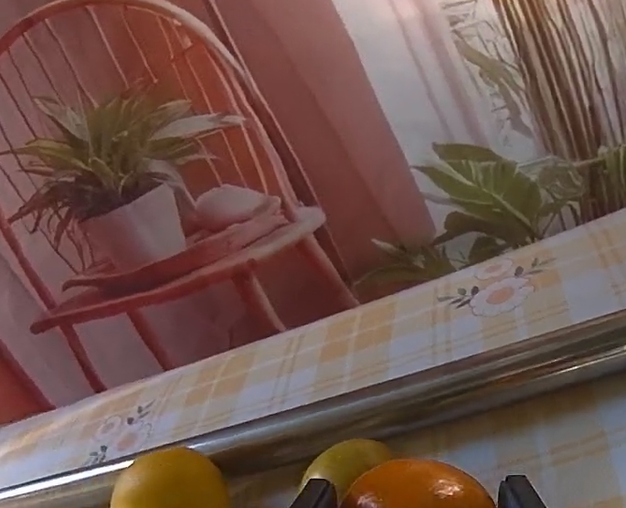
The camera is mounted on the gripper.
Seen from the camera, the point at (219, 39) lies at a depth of 26.5 inches.
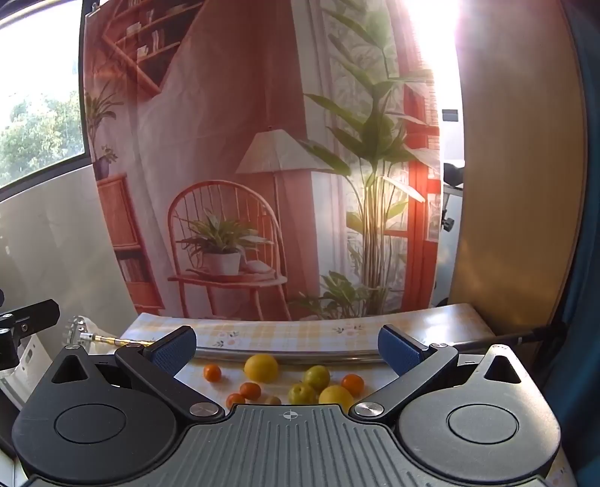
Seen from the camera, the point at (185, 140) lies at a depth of 31.1 inches.
